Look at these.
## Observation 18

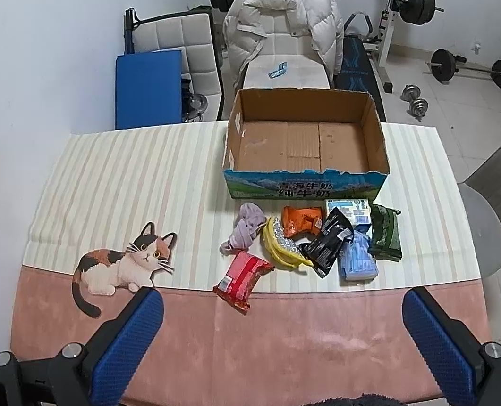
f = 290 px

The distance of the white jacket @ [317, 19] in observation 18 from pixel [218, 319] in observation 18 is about 135.0 centimetres.
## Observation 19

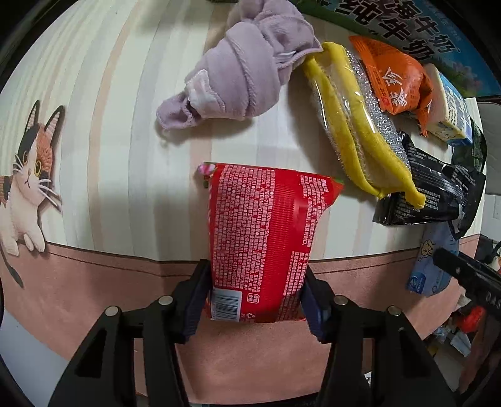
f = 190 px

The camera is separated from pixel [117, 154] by 9.1 centimetres.
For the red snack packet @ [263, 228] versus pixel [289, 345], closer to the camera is the red snack packet @ [263, 228].
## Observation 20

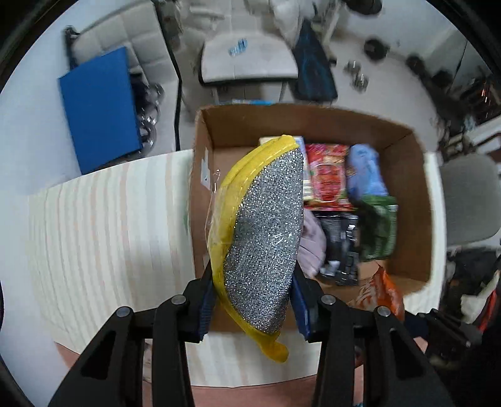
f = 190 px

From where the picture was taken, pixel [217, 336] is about 27.5 centimetres away.
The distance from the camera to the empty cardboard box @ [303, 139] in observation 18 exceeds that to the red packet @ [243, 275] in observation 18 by 17.0 centimetres.
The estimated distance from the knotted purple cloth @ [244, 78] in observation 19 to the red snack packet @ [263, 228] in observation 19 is 7.6 centimetres.
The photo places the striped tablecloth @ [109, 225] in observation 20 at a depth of 27.8 centimetres.
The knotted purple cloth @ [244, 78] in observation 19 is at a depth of 8.2 centimetres.
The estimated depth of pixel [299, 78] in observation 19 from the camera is 10.4 centimetres.
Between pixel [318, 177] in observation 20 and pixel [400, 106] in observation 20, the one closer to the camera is pixel [318, 177] in observation 20.
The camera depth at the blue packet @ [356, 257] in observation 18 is 51.3 centimetres.
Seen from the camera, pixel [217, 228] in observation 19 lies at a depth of 8.4 centimetres.
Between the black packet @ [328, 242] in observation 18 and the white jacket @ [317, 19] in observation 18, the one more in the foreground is the black packet.
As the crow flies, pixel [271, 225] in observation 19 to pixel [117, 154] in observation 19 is 9.8 centimetres.
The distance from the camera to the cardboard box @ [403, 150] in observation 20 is 23.6 centimetres.
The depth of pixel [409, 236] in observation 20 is 24.3 centimetres.
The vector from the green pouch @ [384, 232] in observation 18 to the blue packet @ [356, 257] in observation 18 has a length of 8.4 centimetres.
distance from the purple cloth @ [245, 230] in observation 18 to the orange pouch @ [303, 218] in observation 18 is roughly 11.8 centimetres
